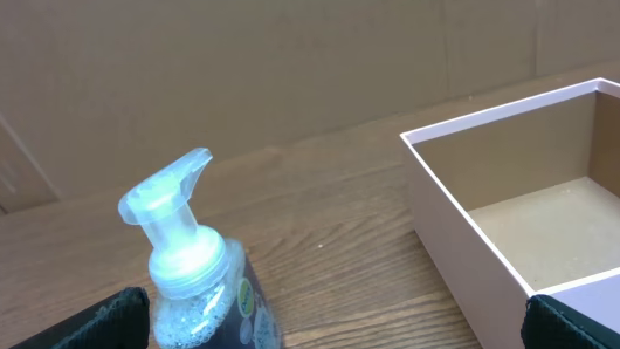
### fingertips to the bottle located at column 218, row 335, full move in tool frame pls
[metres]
Left: 0.065 metres; down: 0.094 metres; forward: 0.072 metres.

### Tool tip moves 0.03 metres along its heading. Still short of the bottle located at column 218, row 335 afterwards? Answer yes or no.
Yes.

